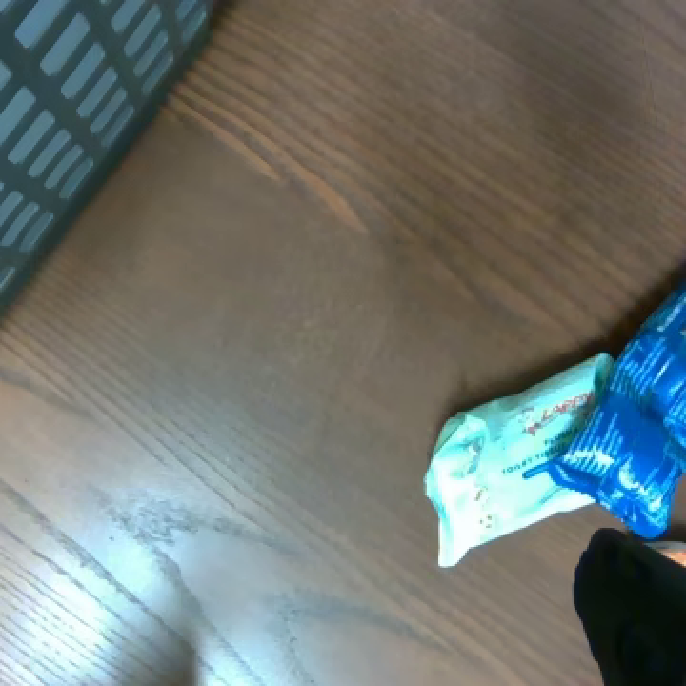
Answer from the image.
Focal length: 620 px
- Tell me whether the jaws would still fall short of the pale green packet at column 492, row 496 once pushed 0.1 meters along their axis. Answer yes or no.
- yes
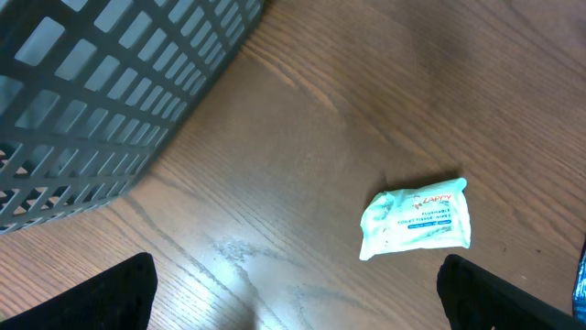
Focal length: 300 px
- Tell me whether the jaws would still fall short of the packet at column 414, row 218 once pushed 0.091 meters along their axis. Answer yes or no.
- yes
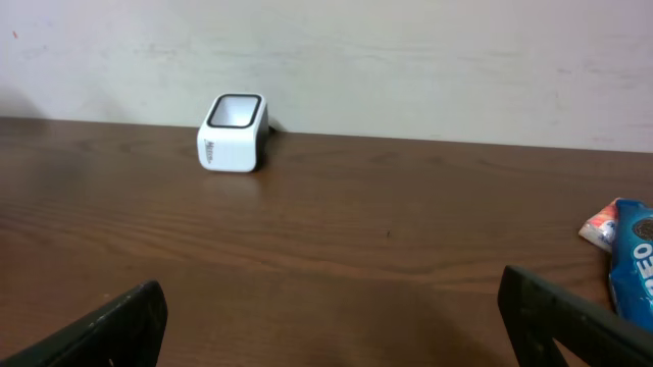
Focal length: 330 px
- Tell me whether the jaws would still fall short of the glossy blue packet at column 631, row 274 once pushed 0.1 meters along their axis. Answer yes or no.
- yes
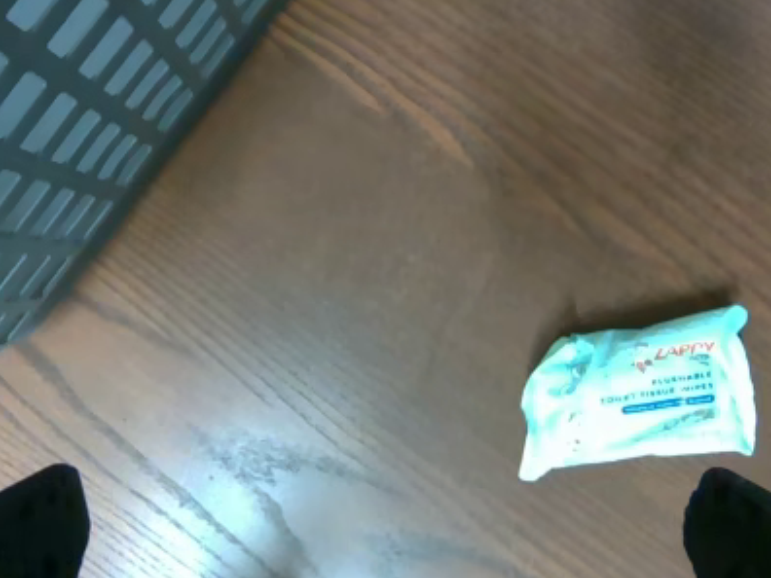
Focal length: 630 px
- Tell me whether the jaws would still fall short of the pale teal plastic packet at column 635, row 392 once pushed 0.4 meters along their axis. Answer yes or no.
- no
